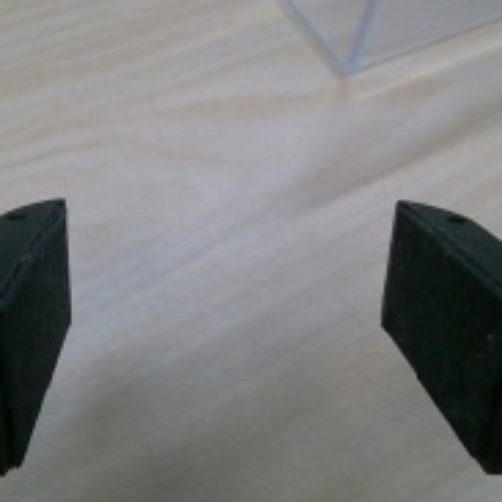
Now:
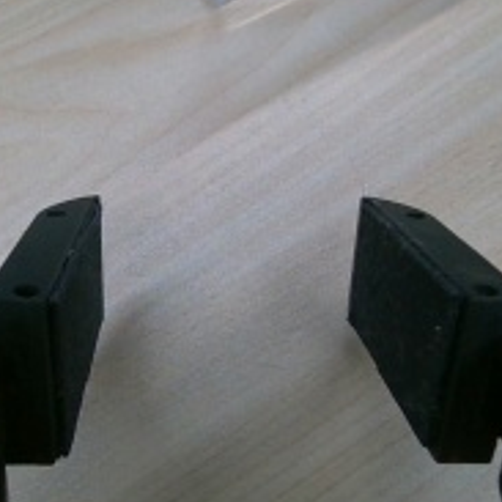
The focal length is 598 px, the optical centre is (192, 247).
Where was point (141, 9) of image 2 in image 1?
[274, 70]
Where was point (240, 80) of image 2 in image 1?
[367, 148]
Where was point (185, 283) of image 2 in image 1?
[318, 334]
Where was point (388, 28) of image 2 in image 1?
out of view
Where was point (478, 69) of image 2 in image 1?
out of view
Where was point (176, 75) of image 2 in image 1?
[308, 136]
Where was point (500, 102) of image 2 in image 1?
out of view
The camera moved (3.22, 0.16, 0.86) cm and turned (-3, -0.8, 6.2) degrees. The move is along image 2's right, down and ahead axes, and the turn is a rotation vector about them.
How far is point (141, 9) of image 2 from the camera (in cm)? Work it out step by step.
In image 1: (274, 70)
Lens distortion: small
With the camera's turn undone = (274, 70) rotated by (3, 0.8, -6.2) degrees = (262, 27)
Disparity in x = 262 - 141 = 121 px
Pixels from centre = 262 - 192 = 70 px
Depth = (focal length × move right - pixels from centre × move ahead) / disparity = (598 × 3.22 - 70 × 0.86) / 121 = (1925.56 - 60.2) / 121 = 1865.36 / 121 = 15.4 cm
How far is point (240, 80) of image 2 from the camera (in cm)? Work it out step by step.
In image 1: (367, 148)
Lens distortion: small
With the camera's turn undone = (367, 148) rotated by (3, 0.8, -6.2) degrees = (364, 96)
Disparity in x = 364 - 240 = 124 px
Pixels from centre = 364 - 192 = 172 px
Depth = (focal length × move right - pixels from centre × move ahead) / disparity = (598 × 3.22 - 172 × 0.86) / 124 = (1925.56 - 147.92) / 124 = 1777.64 / 124 = 14.3 cm
